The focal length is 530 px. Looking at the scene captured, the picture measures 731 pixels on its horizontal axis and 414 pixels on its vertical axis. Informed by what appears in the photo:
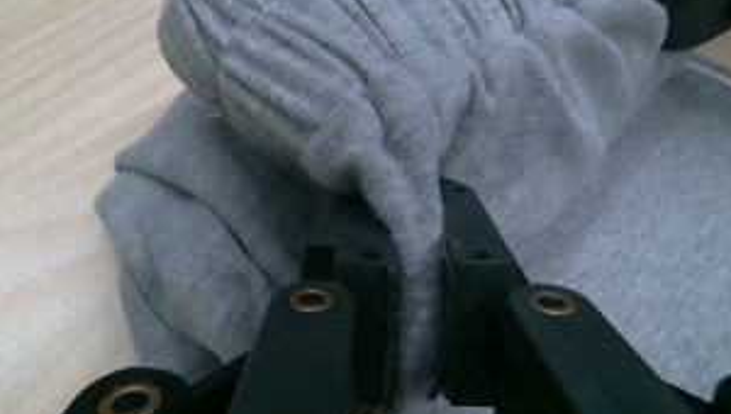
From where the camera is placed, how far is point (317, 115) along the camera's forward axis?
8.9 cm

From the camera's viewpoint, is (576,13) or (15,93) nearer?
(576,13)

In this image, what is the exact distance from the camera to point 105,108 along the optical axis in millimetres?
153

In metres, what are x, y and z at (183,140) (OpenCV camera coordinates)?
(-0.040, -0.015, 0.115)

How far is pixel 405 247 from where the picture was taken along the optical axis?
0.087 metres

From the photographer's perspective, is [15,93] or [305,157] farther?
[15,93]

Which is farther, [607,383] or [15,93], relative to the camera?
[15,93]

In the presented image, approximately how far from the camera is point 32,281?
0.126 m

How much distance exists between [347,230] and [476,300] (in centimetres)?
2.3

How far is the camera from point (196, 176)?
106 mm

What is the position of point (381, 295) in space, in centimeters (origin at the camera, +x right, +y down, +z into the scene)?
(0.2, 1.3, 7.9)

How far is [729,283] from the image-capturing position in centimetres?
15.8

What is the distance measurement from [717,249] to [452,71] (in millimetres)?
119

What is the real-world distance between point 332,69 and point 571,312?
2.13 inches

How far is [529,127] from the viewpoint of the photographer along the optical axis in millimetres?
113

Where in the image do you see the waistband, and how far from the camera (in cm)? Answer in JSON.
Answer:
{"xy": [427, 37], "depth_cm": 9.9}

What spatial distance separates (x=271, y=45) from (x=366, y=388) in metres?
0.059

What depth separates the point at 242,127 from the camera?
0.097 metres
